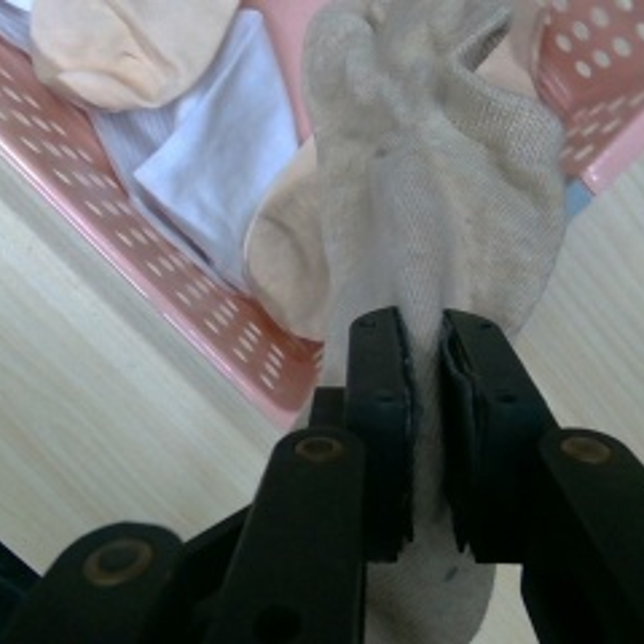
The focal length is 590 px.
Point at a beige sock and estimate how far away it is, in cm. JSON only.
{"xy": [122, 52], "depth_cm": 24.4}
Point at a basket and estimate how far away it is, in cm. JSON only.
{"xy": [618, 100], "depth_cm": 24.2}
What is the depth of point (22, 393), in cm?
28.7
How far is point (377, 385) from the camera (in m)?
0.081
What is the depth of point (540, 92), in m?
0.284
